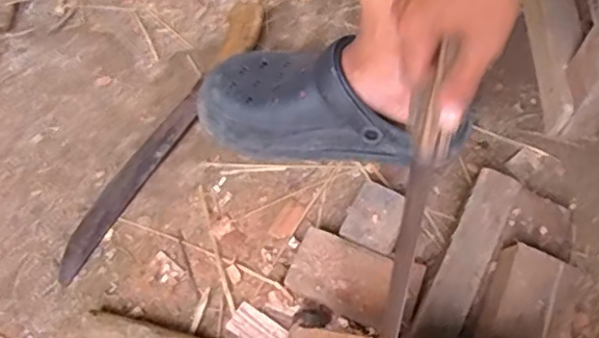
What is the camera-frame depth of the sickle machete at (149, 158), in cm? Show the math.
Opposite edges: (261, 3), (60, 282)
Physical size across the view: about 36.8 cm
Apparent size = sqrt((261 - 60)^2 + (282 - 3)^2) = 344 px
Focal length: about 610 px
Depth = focal length * physical size / apparent size = 610 * 36.8 / 344 = 65.3 cm
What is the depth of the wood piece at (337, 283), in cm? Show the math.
Opposite edges: (294, 256), (387, 297)
Physical size across the view: about 9.4 cm
Apparent size = sqrt((387 - 294)^2 + (297 - 256)^2) = 102 px
Depth = focal length * physical size / apparent size = 610 * 9.4 / 102 = 56.2 cm
